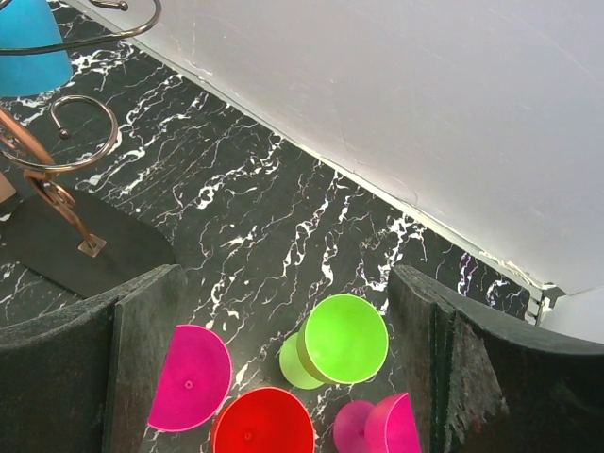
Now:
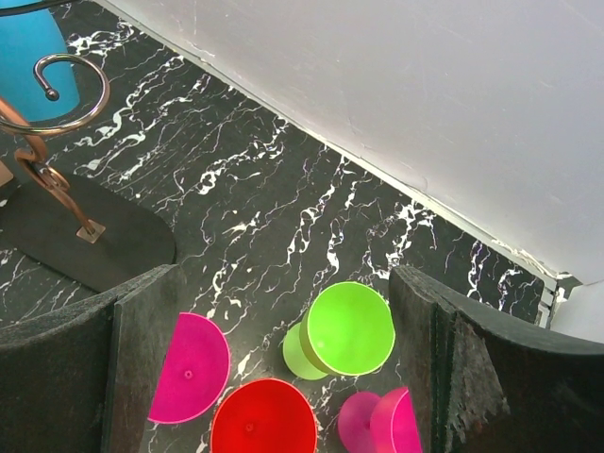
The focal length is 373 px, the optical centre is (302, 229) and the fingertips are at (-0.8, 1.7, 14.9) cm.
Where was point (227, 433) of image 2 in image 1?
[227, 442]
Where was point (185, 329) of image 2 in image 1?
[185, 341]
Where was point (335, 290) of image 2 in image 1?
[330, 301]
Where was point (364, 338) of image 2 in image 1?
[359, 347]
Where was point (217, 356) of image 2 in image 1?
[217, 366]
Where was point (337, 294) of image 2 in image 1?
[332, 306]
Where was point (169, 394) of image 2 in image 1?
[170, 404]
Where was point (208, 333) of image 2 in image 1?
[207, 343]
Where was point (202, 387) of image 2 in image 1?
[202, 397]
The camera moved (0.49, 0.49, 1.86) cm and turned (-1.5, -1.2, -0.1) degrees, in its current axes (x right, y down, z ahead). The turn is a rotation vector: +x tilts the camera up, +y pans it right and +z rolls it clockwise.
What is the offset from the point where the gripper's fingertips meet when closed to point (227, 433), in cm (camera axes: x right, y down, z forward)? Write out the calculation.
In image 1: (227, 442)
Lens distortion: small
Without the rotation = (227, 442) rotated by (1.5, 1.2, 0.1) degrees = (236, 428)
Parallax in x = 236 - 227 = 9 px, too small to triangulate
Estimated depth: about 34.4 cm
Right of the camera: about -7.0 cm
Down from the camera: about 19.0 cm
Offset = (right, down, depth) - fingertips = (-7.0, 19.0, 34.4) - (-0.8, 1.7, 14.9) = (-6.2, 17.3, 19.5) cm
Between the fingers? no
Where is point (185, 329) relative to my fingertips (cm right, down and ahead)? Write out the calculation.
In image 1: (185, 341)
Lens distortion: small
Without the rotation = (185, 341) rotated by (1.5, 1.2, 0.1) degrees = (194, 330)
Parallax in x = 194 - 185 = 9 px, too small to triangulate
Estimated depth: about 33.1 cm
Right of the camera = (x - centre x) * depth / focal length = (185 - 302) * 33.1 / 373 = -10.4 cm
Down from the camera = (y - centre y) * depth / focal length = (329 - 229) * 33.1 / 373 = 8.9 cm
Offset = (right, down, depth) - fingertips = (-10.4, 8.9, 33.1) - (-0.8, 1.7, 14.9) = (-9.6, 7.2, 18.2) cm
Between the fingers? no
